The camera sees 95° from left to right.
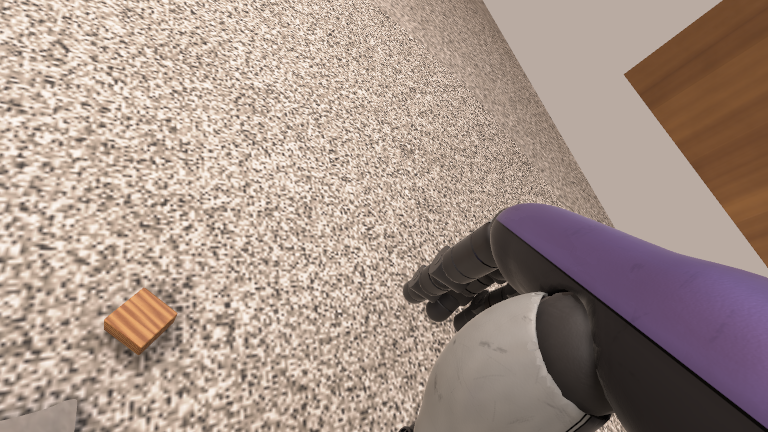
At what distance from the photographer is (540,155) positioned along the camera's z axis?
1427 mm

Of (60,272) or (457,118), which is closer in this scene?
(60,272)

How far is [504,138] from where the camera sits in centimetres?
131.0

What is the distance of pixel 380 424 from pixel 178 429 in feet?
0.892

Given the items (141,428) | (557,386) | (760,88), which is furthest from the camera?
(760,88)

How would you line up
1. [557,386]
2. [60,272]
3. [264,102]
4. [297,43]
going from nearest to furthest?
1. [557,386]
2. [60,272]
3. [264,102]
4. [297,43]

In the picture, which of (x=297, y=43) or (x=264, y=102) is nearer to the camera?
(x=264, y=102)

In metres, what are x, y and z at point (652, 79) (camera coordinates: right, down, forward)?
(2.977, -1.513, 3.916)

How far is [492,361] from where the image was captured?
11.9 centimetres

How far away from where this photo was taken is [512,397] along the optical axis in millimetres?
113

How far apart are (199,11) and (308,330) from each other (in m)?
0.698

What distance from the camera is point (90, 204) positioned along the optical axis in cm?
46.1

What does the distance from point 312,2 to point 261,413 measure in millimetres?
1042

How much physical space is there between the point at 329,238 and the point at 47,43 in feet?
1.706

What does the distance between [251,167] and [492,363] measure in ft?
1.945

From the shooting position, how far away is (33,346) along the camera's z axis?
36.9cm

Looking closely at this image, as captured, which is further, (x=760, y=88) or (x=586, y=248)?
(x=760, y=88)

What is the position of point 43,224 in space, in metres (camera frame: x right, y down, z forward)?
(-0.408, 0.010, 0.423)

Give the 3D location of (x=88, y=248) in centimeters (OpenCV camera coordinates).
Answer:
(-36.5, 4.0, 43.6)

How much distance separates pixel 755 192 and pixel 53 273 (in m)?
4.711

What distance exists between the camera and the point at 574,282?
0.120 meters

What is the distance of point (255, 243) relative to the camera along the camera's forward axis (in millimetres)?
561

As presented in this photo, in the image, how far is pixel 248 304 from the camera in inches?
20.06
